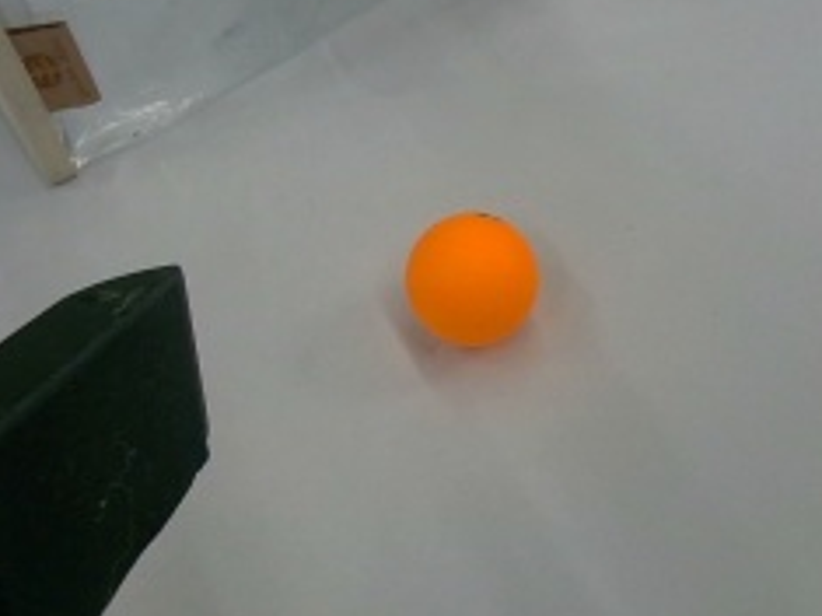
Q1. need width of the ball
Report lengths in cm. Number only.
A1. 4.0

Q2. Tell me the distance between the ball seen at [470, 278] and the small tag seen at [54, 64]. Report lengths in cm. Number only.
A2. 15.7

